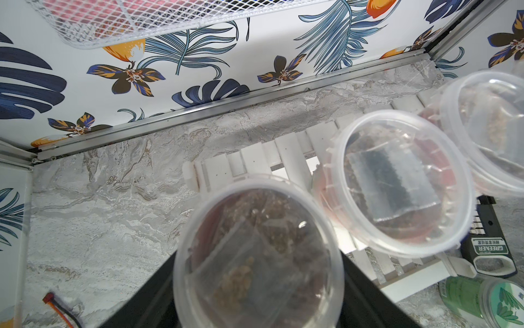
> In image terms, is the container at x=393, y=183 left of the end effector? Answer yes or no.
no
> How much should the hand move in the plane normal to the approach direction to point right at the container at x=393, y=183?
It's 2.7 in right and 1.3 in up.
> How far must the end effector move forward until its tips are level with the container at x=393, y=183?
About 0.6 in, forward only.
